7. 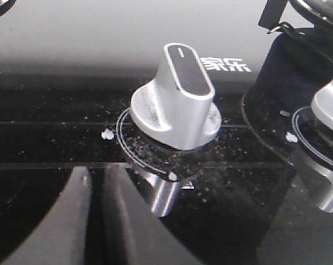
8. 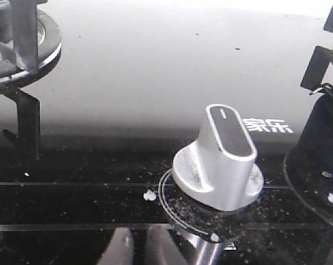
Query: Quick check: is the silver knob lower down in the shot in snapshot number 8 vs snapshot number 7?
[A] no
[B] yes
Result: B
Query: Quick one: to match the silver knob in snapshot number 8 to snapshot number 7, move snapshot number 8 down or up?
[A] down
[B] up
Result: B
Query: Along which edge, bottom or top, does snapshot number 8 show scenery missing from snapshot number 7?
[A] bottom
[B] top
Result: B
